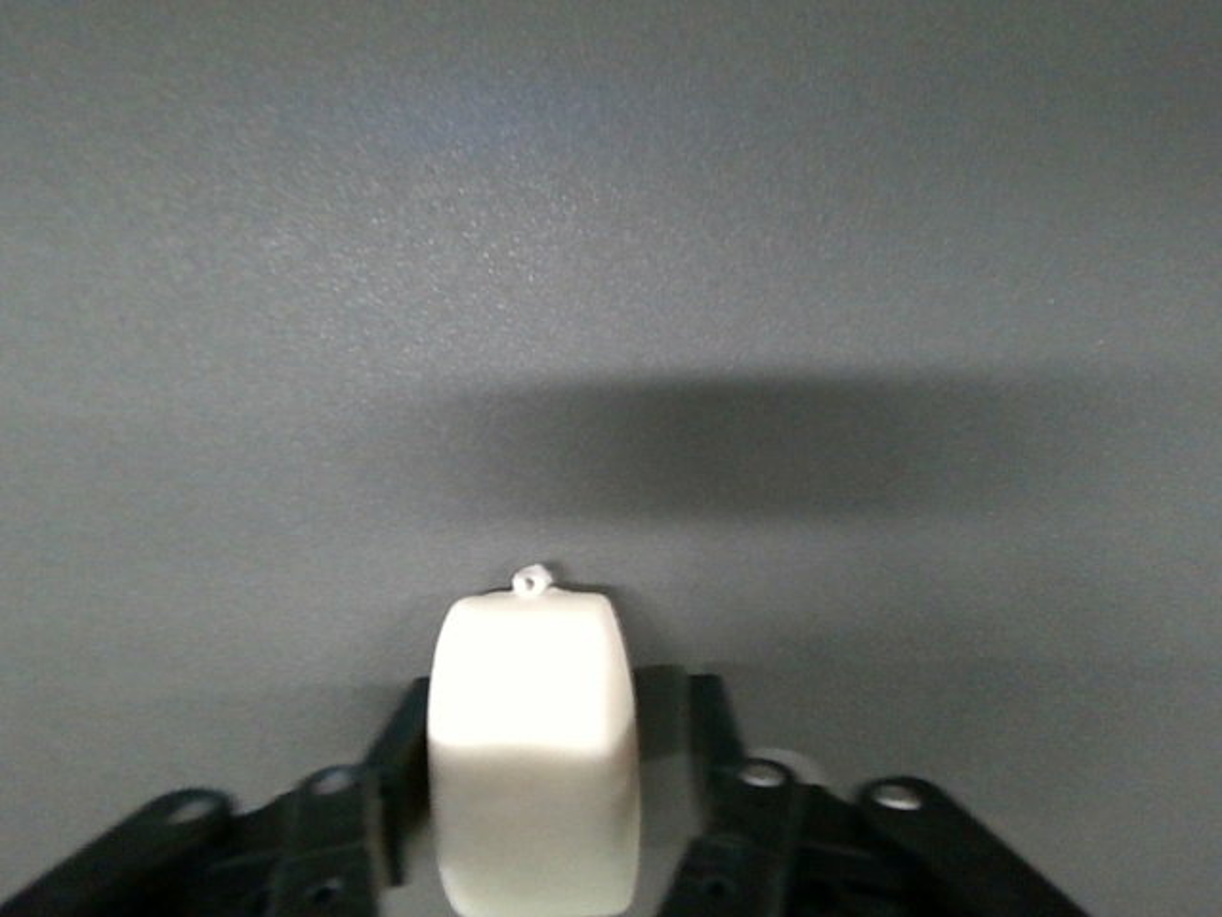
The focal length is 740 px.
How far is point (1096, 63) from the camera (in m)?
0.140
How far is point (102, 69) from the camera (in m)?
0.142
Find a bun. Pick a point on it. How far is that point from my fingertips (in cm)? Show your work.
Where the fingertips would meet: at (570, 746), depth ≈ 16.4 cm
Bun: at (535, 736), depth ≈ 12.4 cm
Forward = object depth - fingertip depth = 12.4 - 16.4 = -4.0 cm
Right of the fingertips ≈ -0.3 cm
Down from the fingertips ≈ -1.7 cm
Distance = sqrt(forward^2 + right^2 + down^2) = sqrt((-4.0)^2 + (-0.3)^2 + (-1.7)^2) = 4.4 cm
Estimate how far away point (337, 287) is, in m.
0.147
